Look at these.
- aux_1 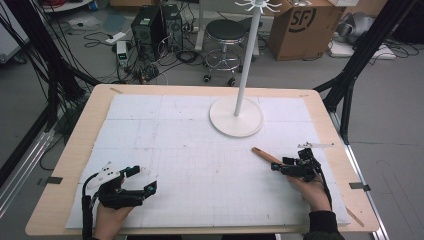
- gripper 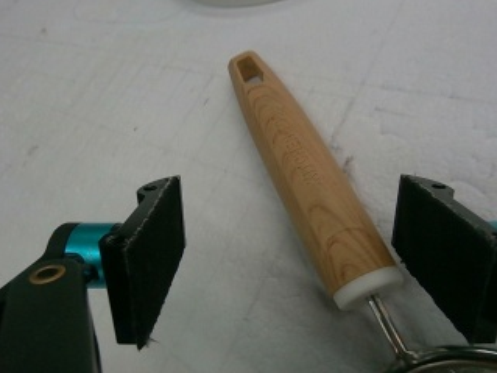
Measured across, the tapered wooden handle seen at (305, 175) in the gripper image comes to 2.3 cm.
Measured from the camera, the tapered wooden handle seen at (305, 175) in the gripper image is 11.6 cm away.
